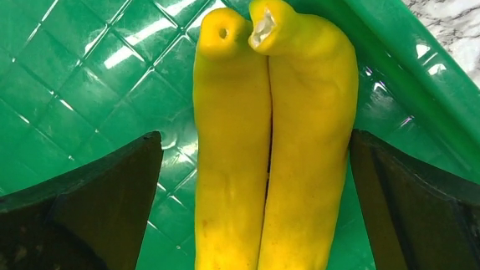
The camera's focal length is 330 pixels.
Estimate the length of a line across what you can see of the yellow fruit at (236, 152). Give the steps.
True size ≈ 3.1 cm
Opposite edges: (198, 152), (268, 152)
Size in pixels = 268 - 198 = 70 px
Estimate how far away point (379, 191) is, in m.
0.112
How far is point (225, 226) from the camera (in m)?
0.147
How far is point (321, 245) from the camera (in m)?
0.146
